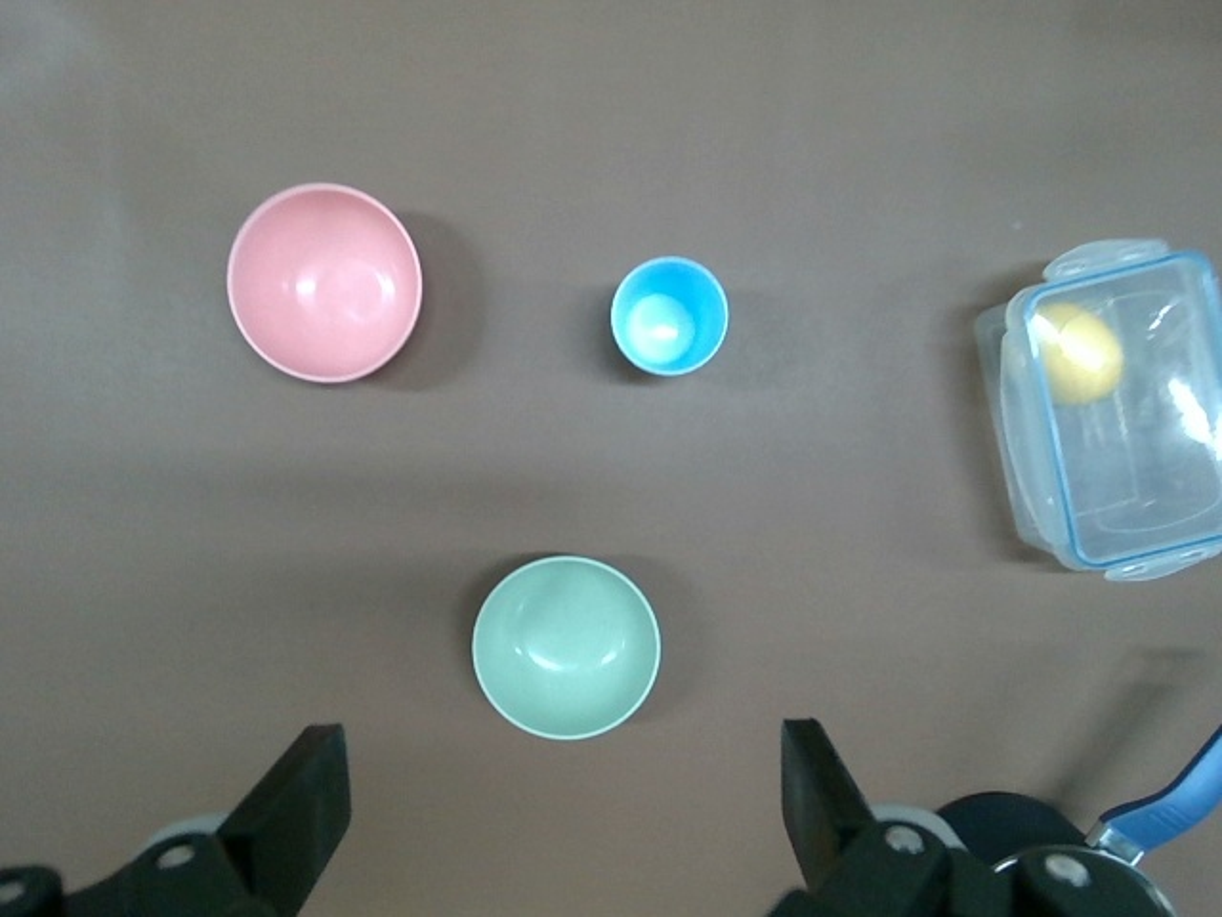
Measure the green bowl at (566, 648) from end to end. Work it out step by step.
Physical span ~ 13.6 cm
Edges: (474, 647), (659, 647)
Span in the image = 659 - 474 = 185 px
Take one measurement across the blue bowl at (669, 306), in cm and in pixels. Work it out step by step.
Physical span ~ 8.4 cm
Edges: (670, 256), (670, 375)
Span in the image = 375 - 256 = 119 px
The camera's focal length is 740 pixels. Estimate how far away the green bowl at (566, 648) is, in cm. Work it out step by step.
Depth = focal length * physical span / span in the image = 740 * 13.6 / 185 = 54.4 cm
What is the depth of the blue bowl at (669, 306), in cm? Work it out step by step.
Depth = focal length * physical span / span in the image = 740 * 8.4 / 119 = 52.2 cm
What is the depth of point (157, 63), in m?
0.546
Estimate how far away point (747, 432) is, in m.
0.569
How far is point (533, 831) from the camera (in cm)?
59.0
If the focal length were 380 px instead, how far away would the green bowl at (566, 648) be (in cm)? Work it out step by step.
Depth = focal length * physical span / span in the image = 380 * 13.6 / 185 = 27.9 cm
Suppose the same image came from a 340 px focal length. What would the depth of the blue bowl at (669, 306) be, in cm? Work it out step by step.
Depth = focal length * physical span / span in the image = 340 * 8.4 / 119 = 24.0 cm
